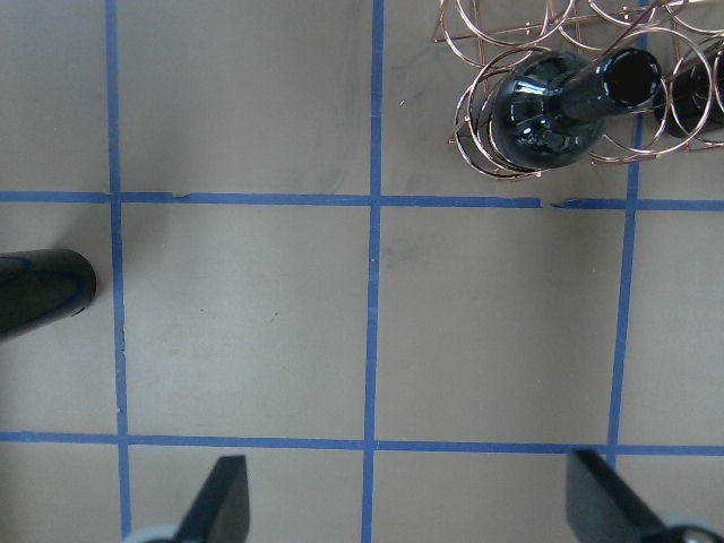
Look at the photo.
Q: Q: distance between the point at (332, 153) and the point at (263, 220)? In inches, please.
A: 3.5 inches
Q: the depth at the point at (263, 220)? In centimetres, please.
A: 49.2 centimetres
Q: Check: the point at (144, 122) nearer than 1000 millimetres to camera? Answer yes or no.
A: Yes
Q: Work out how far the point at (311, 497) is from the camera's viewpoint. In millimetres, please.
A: 524 millimetres
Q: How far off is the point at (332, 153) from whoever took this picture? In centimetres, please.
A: 48.3 centimetres
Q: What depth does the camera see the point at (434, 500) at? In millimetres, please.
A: 523 millimetres
